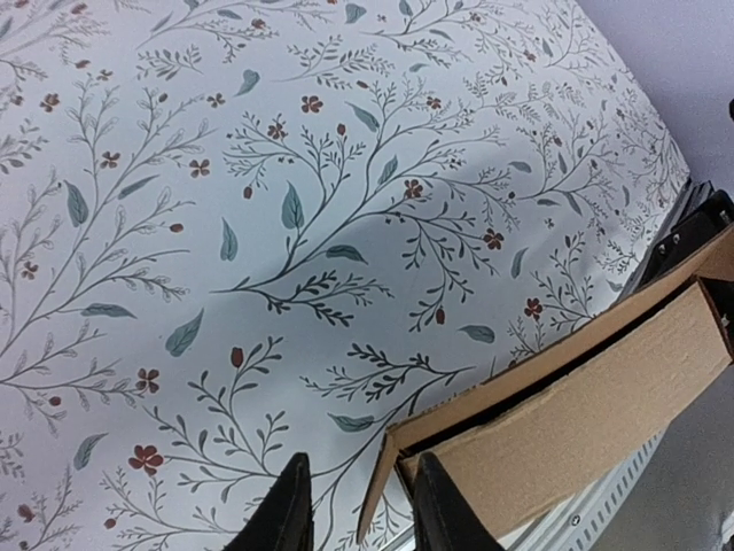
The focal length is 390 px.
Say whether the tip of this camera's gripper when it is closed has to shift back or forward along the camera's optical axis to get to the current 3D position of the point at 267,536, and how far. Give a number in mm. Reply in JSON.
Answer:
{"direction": "back", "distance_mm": 34}

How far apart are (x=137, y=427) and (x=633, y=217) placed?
49.1 cm

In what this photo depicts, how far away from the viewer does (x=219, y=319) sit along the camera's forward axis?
213 mm

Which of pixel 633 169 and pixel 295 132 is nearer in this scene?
pixel 295 132

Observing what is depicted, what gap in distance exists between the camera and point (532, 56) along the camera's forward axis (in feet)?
1.224

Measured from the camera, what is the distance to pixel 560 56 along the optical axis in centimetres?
39.6

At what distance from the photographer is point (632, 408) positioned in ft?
0.442

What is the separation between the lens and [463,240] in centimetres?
27.8

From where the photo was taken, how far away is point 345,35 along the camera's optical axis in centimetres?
29.2

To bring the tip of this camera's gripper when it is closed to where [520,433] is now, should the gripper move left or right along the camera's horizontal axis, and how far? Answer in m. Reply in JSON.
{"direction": "right", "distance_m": 0.061}

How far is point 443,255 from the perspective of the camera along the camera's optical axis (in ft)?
0.883

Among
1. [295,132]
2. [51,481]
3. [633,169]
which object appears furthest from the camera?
[633,169]

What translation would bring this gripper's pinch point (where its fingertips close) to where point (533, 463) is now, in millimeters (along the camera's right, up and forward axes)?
(66, -23, 38)

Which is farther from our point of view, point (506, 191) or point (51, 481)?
point (506, 191)

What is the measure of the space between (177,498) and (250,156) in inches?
8.49

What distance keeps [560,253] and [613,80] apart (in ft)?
1.107

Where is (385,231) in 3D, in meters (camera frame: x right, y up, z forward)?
(0.015, 0.025, 0.259)

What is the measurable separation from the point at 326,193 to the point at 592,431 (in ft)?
0.670

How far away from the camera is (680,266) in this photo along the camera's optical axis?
150 millimetres

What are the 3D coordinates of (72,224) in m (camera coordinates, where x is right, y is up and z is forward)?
(-0.179, 0.028, 0.194)

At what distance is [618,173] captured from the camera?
37.4cm

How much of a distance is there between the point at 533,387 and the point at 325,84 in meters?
0.248

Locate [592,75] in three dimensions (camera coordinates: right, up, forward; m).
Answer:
(0.304, 0.258, 0.415)

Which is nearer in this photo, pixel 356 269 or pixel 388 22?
pixel 356 269

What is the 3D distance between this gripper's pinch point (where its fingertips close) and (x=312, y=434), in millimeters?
133

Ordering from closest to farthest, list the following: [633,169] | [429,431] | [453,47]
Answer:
[429,431] < [453,47] < [633,169]

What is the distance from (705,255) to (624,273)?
0.197 m
